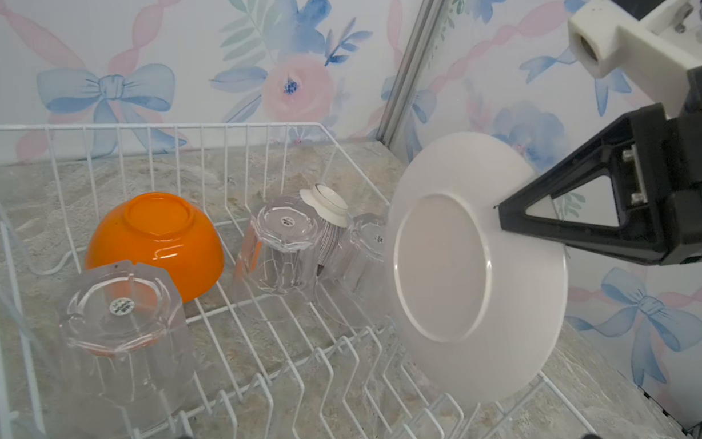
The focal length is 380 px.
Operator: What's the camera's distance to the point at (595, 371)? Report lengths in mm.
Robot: The camera is 500 mm from the point at (595, 371).
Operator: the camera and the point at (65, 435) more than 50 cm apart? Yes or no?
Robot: No
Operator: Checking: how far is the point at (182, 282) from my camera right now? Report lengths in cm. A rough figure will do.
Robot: 36 cm from the camera.
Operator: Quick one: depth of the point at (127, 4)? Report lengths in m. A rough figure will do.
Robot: It's 0.48 m away.
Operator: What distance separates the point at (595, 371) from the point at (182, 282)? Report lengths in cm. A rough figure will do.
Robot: Straight line: 54 cm.
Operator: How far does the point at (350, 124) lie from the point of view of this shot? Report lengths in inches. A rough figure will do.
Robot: 32 in from the camera.
